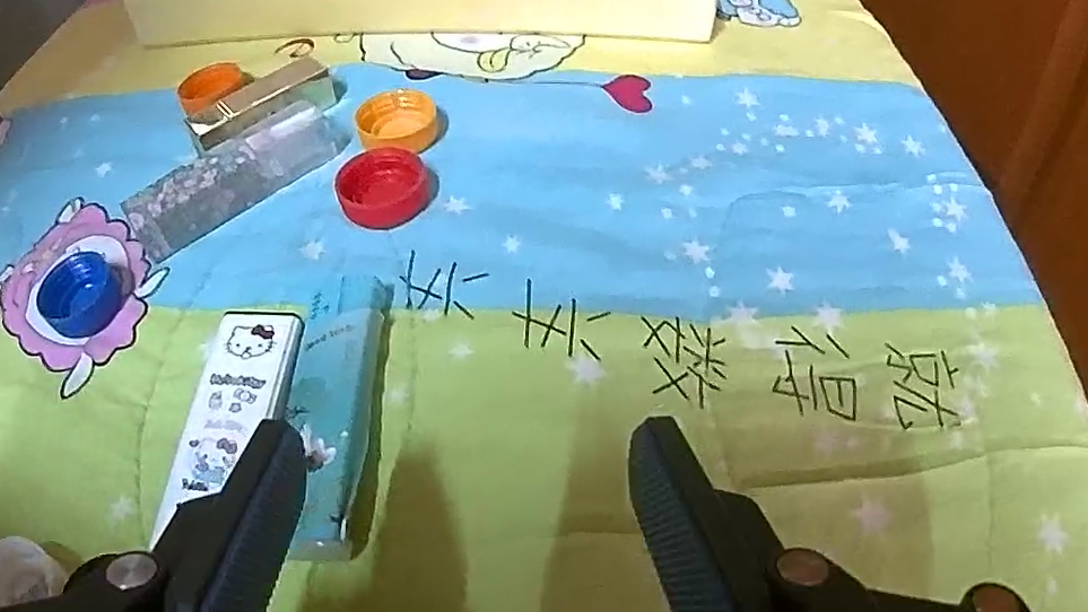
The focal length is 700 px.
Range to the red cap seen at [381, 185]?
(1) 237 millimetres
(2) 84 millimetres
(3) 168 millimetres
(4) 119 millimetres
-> 1
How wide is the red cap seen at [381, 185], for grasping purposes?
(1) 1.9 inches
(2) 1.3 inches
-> 2
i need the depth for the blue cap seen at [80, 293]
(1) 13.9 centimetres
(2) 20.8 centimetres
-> 2
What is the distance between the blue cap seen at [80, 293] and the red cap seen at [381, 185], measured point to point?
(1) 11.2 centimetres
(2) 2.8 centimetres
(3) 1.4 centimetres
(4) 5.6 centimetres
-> 1
